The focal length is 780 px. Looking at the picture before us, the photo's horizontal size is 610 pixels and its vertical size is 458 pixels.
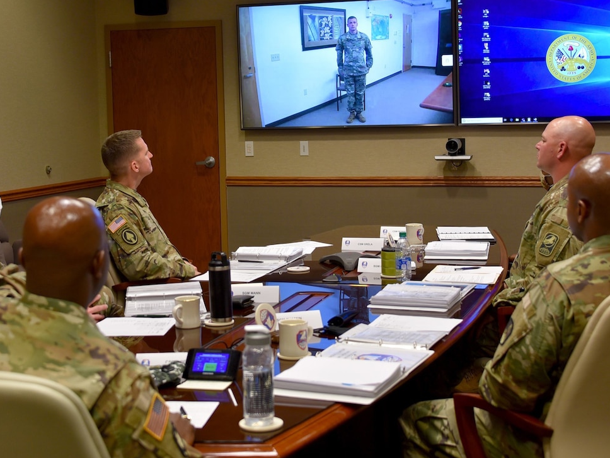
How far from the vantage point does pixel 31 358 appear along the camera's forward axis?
1.33m

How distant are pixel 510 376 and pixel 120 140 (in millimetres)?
2276

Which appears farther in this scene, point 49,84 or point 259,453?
point 49,84

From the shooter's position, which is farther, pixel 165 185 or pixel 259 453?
pixel 165 185

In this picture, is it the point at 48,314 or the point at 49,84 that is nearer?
the point at 48,314

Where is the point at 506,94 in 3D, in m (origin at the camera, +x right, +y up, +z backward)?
(1.40, 0.93, -5.44)

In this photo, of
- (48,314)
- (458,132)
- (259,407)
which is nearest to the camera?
(48,314)

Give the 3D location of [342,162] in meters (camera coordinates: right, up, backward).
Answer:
(0.29, 0.51, -5.93)

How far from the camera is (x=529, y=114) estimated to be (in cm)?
542

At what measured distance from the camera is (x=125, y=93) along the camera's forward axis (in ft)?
20.6

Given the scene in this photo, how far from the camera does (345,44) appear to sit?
224 inches

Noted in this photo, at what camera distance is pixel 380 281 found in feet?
10.1

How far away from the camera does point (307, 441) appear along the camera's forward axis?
1554mm

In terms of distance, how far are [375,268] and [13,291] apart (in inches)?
76.5

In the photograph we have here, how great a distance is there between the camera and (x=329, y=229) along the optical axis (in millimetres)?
6038

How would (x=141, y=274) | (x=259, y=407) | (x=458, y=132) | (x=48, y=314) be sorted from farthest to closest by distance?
(x=458, y=132), (x=141, y=274), (x=259, y=407), (x=48, y=314)

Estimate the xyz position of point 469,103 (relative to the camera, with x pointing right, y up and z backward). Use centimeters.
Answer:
(117, 89, -553)

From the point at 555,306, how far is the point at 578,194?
1.04 feet

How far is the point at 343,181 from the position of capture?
5.92 metres

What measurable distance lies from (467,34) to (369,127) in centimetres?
95

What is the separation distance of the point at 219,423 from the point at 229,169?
4.62 meters

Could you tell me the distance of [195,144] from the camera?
6.16 metres

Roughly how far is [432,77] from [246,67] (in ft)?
4.62
